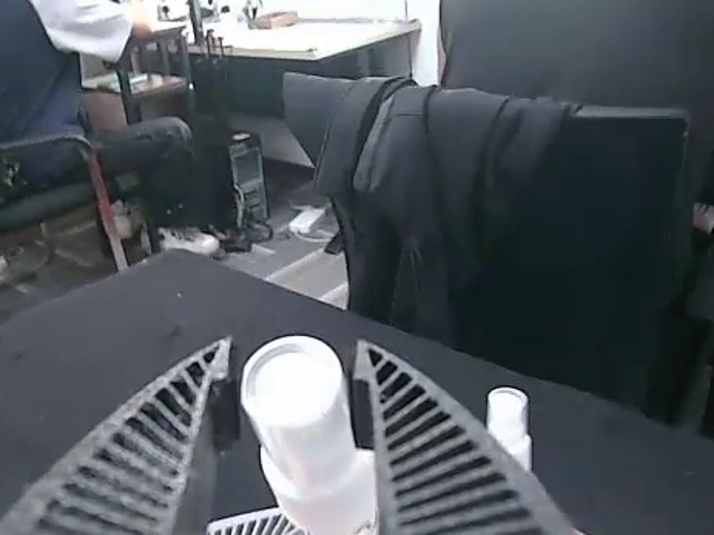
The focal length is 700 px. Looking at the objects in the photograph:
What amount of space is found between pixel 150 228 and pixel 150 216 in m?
0.040

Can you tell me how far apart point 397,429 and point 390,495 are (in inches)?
0.49

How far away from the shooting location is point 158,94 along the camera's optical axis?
2315 mm

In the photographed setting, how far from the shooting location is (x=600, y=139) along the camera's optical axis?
0.657m

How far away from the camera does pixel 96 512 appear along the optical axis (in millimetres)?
88

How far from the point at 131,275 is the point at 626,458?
1.650ft

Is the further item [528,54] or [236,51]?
[236,51]

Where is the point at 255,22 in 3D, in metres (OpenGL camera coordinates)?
(-0.391, 0.943, -2.636)

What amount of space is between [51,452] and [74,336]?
153mm

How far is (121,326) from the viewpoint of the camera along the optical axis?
0.652m

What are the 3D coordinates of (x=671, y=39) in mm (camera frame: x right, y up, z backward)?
(298, 217, -678)

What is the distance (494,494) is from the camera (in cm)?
9.1

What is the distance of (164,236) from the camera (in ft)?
7.331

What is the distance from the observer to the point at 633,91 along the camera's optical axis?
2.293ft

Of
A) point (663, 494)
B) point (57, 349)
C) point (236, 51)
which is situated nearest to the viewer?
point (663, 494)

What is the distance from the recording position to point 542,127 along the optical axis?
66.1cm

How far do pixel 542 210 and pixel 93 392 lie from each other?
0.452m

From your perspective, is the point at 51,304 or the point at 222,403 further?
the point at 51,304

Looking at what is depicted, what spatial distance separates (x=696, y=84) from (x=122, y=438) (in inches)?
28.30

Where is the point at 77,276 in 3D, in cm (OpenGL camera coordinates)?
(-89.2, -3.0, -219.5)

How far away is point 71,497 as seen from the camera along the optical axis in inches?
3.55

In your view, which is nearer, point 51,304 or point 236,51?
point 51,304

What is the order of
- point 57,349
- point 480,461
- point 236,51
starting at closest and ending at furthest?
point 480,461 → point 57,349 → point 236,51
